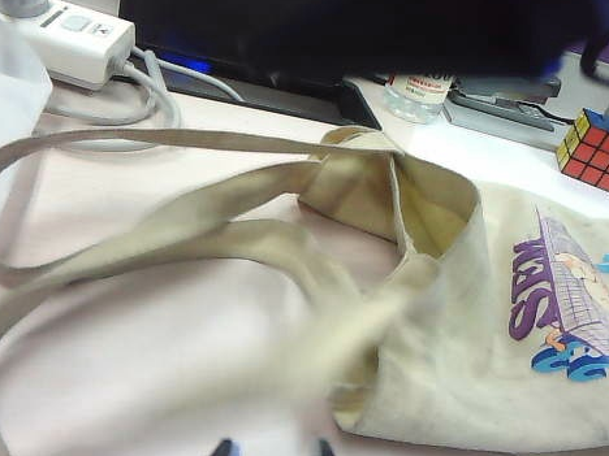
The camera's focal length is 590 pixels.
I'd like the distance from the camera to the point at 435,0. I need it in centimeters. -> Estimated at 16.0 centimeters.
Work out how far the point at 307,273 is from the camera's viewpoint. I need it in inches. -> The point at 307,273 sits about 13.6 inches away.
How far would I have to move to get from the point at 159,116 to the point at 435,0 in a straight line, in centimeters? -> About 33.3 centimeters.
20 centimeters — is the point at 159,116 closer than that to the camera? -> Nope.
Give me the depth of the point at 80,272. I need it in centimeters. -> Looks like 29.1 centimeters.
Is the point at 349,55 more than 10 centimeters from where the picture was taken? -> Yep.
